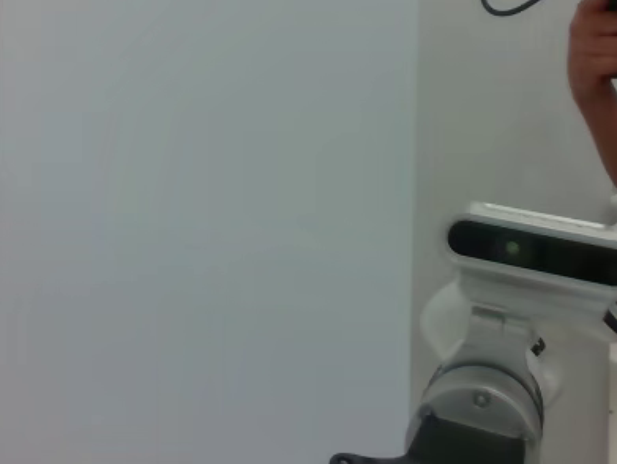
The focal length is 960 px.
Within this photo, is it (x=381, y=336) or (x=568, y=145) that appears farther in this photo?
(x=568, y=145)

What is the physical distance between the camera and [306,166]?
83.3cm

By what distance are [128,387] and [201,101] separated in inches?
10.12

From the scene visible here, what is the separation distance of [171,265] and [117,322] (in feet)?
0.223

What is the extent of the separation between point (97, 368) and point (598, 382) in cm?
107.6

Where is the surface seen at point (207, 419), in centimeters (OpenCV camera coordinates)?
(-8.7, 16.0, 83.1)

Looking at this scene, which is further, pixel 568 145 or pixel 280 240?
pixel 568 145

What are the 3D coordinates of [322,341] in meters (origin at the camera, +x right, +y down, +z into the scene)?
(0.012, 0.094, 0.826)

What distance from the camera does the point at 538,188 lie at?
168.8 centimetres

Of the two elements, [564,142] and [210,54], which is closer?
[210,54]

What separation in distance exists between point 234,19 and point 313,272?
0.234 metres

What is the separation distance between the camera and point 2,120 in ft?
2.791

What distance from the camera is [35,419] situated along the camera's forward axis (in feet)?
2.757

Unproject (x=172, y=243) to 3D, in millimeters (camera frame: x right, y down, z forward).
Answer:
(-119, 10, 837)

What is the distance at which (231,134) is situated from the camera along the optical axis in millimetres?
838

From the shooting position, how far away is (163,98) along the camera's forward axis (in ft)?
2.765

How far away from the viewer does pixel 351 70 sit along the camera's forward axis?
2.736ft

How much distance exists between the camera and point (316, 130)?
0.834 m

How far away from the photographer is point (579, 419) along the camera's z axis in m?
1.666

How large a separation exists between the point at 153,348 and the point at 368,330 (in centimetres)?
18.6

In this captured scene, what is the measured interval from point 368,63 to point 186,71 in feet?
0.525
